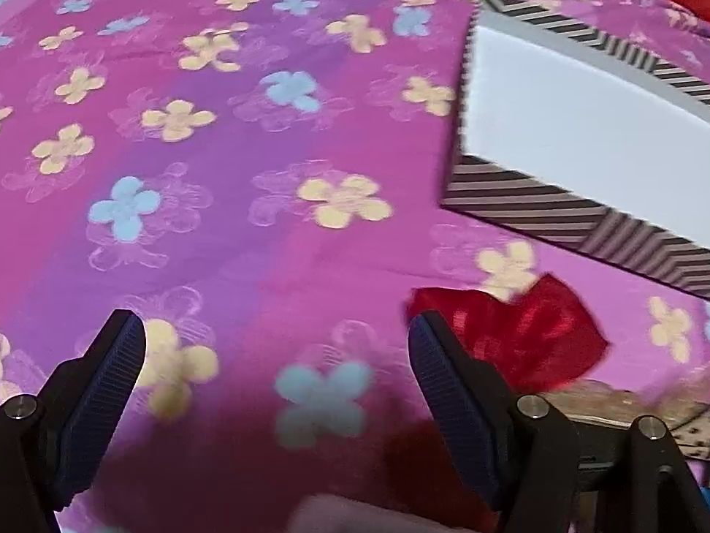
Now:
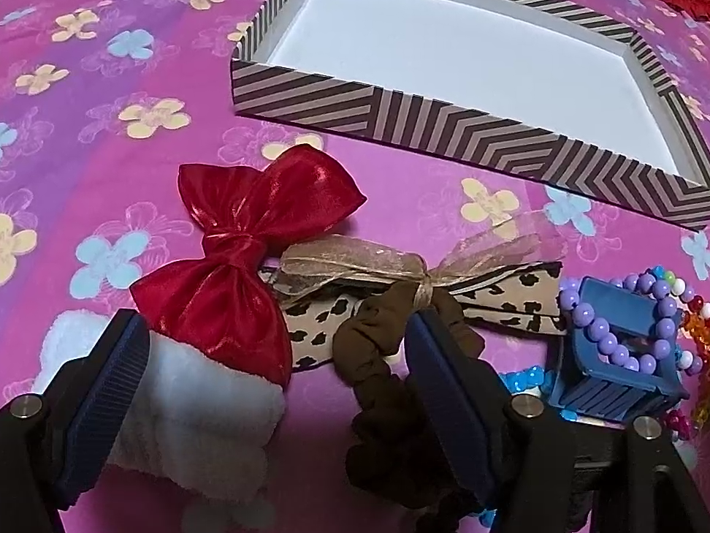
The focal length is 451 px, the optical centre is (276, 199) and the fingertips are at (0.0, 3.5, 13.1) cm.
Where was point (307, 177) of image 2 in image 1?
[559, 318]
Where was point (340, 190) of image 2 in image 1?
[587, 334]
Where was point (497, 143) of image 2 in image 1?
[686, 267]
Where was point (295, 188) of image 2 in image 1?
[548, 331]
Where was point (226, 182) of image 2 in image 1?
[467, 313]
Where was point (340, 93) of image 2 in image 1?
[570, 208]
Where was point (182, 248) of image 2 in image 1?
[411, 386]
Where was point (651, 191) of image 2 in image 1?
out of view
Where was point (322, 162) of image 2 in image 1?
[570, 299]
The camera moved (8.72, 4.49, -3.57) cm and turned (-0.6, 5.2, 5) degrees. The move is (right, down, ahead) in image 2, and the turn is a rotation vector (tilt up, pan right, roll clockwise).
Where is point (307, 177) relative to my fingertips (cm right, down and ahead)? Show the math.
Match in image 1: (559, 318)
Lens distortion: too large to triangulate
Depth by eye ≈ 19.5 cm
Right of the camera = (x − centre x) × depth ÷ focal length = (307 − 276) × 19.5 ÷ 451 = 1.3 cm
Down from the camera = (y − centre y) × depth ÷ focal length = (177 − 199) × 19.5 ÷ 451 = -1.0 cm
From the fingertips = (right, down, depth) − fingertips = (1.3, -1.0, 19.5) − (0.0, 3.5, 13.1) = (1.3, -4.5, 6.4) cm
Between the fingers? no
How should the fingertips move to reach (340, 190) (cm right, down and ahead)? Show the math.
Match in image 1: (587, 334)
Lens distortion: too large to triangulate
Depth by eye ≈ 18.8 cm
Right of the camera = (x − centre x) × depth ÷ focal length = (340 − 276) × 18.8 ÷ 451 = 2.7 cm
Down from the camera = (y − centre y) × depth ÷ focal length = (190 − 199) × 18.8 ÷ 451 = -0.4 cm
From the fingertips = (right, down, depth) − fingertips = (2.7, -0.4, 18.8) − (0.0, 3.5, 13.1) = (2.7, -3.9, 5.7) cm
Between the fingers? no
